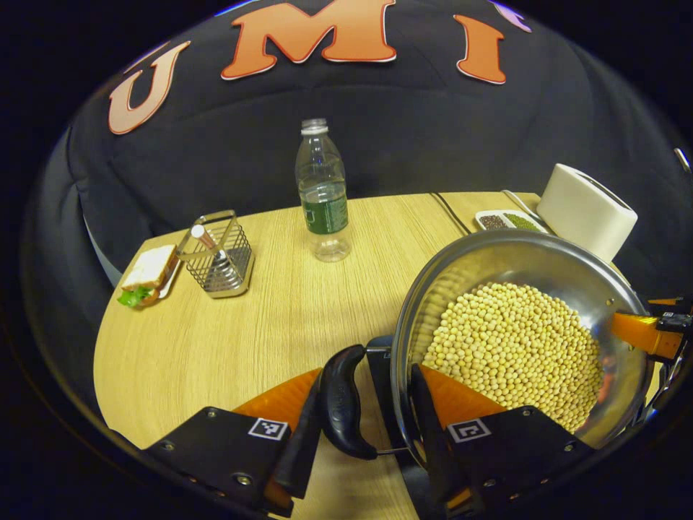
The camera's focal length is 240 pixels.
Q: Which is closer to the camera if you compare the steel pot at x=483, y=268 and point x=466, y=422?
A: I'd say point x=466, y=422.
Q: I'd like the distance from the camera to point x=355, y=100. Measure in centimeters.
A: The depth is 33.0 centimeters.
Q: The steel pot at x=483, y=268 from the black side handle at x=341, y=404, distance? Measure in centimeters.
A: Around 17.8 centimeters.
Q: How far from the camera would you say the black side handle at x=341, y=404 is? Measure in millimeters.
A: Close to 97 millimeters.
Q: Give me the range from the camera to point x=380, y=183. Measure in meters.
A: It's about 0.479 meters away.
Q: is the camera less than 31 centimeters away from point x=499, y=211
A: no
